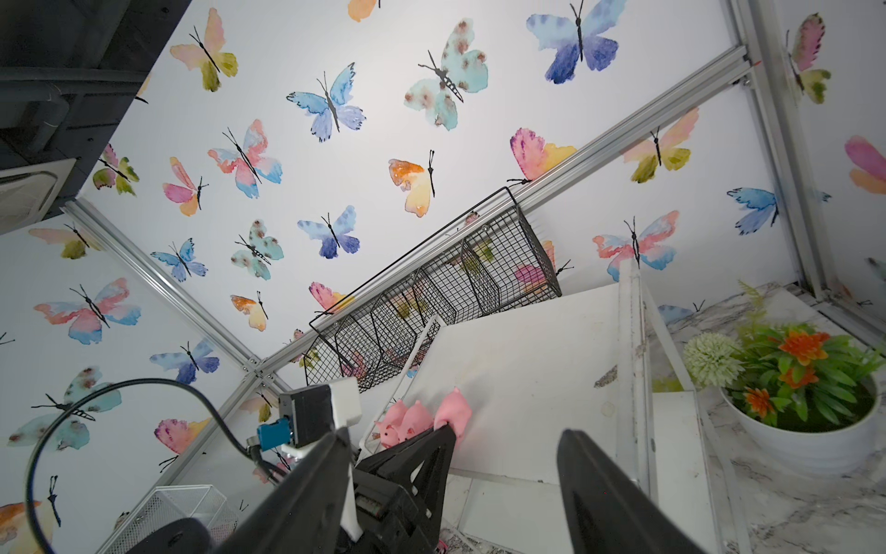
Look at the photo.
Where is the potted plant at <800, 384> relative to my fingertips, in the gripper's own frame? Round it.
37 cm right / 15 cm down / 18 cm forward
